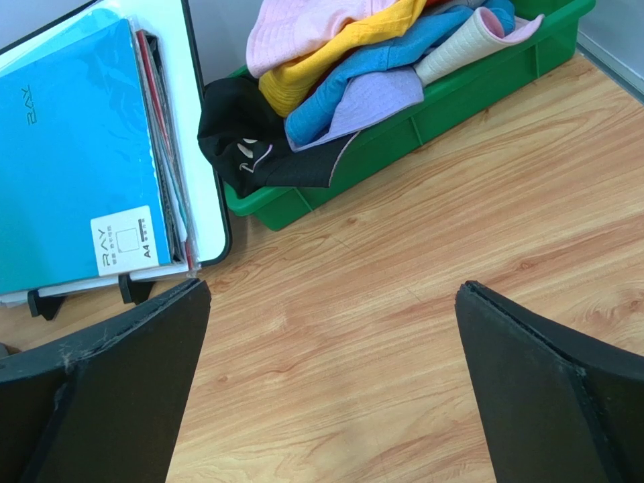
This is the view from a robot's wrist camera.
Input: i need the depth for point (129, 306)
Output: Point (129, 306) sits 0.479 m from the camera.
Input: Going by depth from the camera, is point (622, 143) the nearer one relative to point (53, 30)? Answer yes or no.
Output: yes
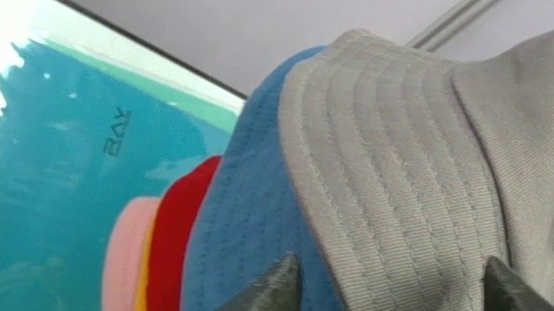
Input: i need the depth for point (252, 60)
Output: Point (252, 60) sits 0.840 m from the camera.
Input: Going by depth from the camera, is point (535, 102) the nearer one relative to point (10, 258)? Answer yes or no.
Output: yes
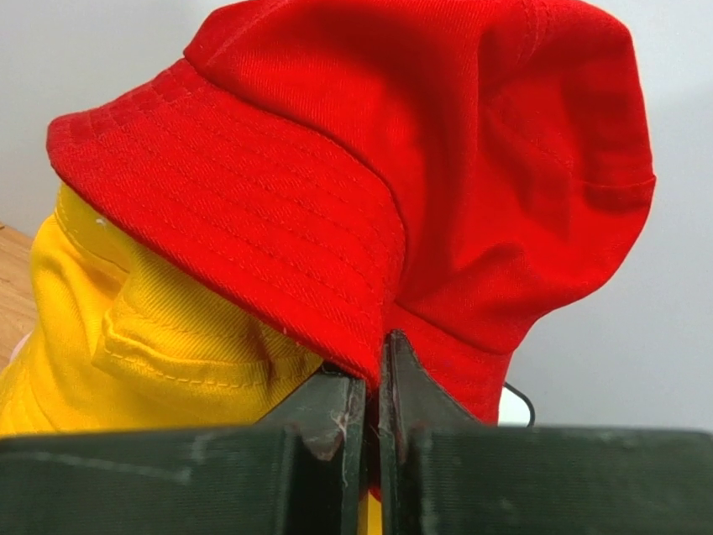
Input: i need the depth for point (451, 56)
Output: Point (451, 56) sits 0.140 m from the camera.
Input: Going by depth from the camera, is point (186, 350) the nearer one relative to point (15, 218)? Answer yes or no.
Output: yes
